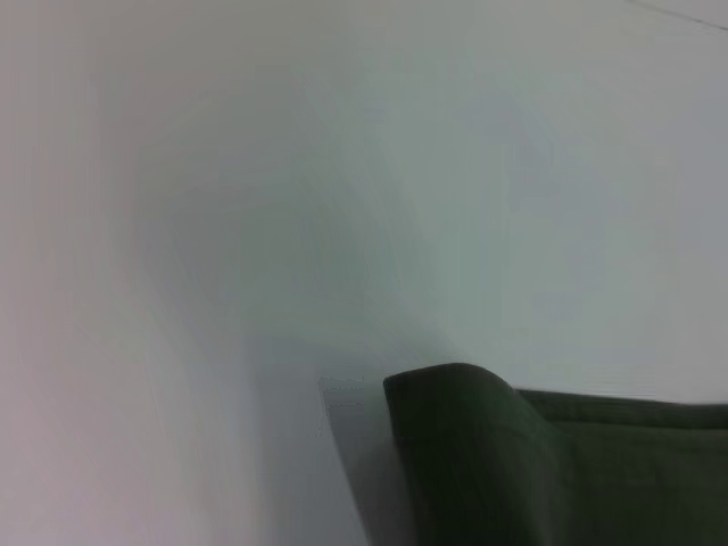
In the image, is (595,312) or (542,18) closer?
(595,312)

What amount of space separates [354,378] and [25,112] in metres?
0.118

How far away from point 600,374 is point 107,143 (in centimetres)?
19.8

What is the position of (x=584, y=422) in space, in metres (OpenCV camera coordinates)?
(0.084, 0.054, 0.259)

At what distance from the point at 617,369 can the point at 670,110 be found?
0.674ft

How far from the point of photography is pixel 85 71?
0.673ft

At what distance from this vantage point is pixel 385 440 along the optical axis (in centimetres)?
20.7

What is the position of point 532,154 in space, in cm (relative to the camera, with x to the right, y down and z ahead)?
(8.0, -5.6, 31.6)

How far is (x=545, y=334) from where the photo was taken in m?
0.267

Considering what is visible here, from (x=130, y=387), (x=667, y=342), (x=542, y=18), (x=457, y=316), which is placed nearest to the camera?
(x=130, y=387)

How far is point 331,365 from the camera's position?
208 mm

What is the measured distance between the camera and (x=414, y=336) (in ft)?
0.758

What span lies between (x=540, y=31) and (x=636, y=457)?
0.224 m

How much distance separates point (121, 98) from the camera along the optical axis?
20.8 cm

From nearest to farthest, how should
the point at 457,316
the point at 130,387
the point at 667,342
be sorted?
1. the point at 130,387
2. the point at 457,316
3. the point at 667,342

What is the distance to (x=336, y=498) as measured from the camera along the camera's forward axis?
7.49 inches

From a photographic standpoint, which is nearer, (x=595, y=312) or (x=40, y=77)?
(x=40, y=77)

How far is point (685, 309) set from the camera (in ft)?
1.078

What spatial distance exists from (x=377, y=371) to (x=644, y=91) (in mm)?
283

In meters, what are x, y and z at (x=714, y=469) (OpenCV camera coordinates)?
(0.144, 0.078, 0.282)

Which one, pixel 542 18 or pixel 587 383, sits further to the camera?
pixel 542 18

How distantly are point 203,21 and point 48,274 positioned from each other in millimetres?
112

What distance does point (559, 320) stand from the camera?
27.5 cm
